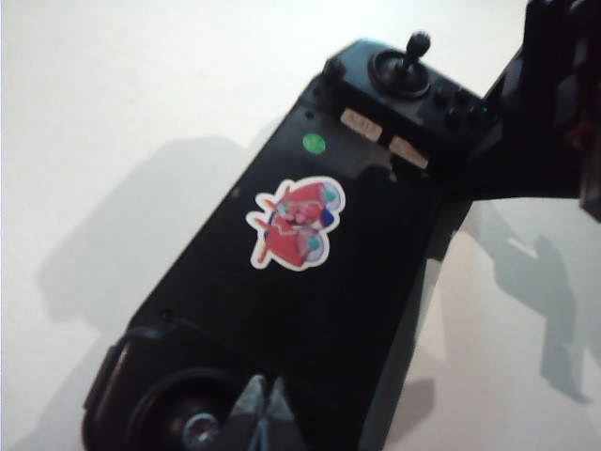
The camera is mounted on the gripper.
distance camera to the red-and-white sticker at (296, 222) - 16.1cm
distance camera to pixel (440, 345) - 19.2cm
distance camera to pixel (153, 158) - 18.5cm
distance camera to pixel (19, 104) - 17.5cm
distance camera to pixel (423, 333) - 19.2cm
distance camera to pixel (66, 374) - 14.0cm
